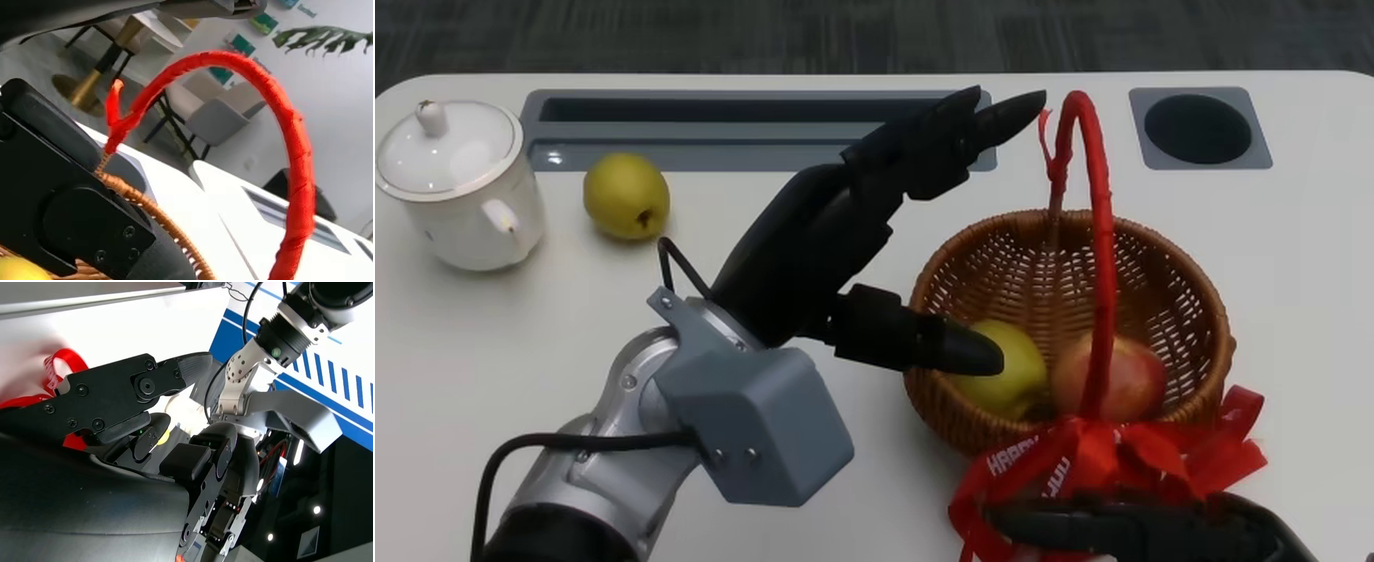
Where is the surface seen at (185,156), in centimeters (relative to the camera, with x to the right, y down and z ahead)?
(-1.0, 12.5, 333.8)

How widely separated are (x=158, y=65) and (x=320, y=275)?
146.03 inches

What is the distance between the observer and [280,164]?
3.079 metres

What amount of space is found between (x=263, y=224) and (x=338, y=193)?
217.1 centimetres

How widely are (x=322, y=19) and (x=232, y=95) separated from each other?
35.67 inches

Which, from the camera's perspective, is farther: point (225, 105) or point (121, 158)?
point (225, 105)

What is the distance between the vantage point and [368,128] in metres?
2.731

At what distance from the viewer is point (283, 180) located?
243.9cm

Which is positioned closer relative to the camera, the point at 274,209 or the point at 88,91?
the point at 274,209

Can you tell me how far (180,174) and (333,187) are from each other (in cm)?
231.6

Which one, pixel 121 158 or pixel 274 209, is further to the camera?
pixel 274 209

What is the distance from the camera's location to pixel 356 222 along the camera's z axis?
8.571ft

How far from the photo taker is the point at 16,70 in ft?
8.048

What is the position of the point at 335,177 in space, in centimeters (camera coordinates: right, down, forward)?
(96.7, 24.3, 277.6)

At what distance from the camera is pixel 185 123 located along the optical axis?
2867 mm

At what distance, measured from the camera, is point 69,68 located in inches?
121.83

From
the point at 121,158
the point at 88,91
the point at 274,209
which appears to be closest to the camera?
the point at 121,158

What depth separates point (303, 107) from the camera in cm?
308.6

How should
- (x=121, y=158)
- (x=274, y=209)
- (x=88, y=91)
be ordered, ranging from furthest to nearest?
(x=88, y=91)
(x=274, y=209)
(x=121, y=158)

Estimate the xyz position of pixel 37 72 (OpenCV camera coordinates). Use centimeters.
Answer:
(-94.6, -43.0, 263.6)

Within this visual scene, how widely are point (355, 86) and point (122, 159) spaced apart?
2.633 meters

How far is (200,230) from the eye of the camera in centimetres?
56.5

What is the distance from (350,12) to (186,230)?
9.729ft
